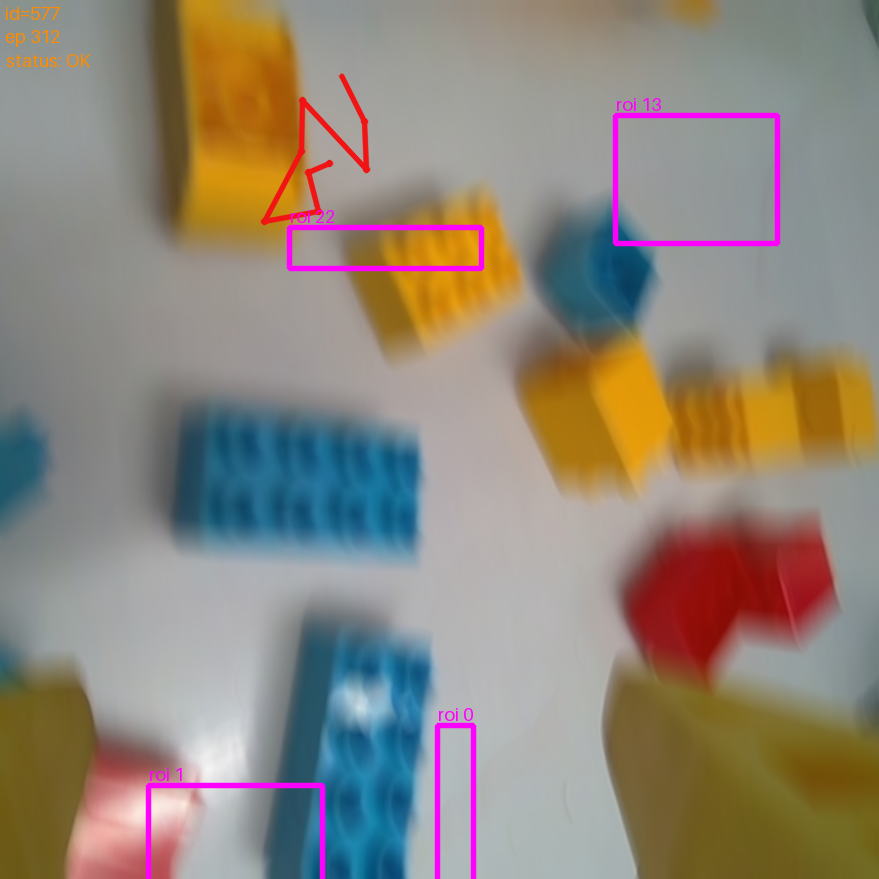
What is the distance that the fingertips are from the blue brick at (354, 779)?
0.103 m.
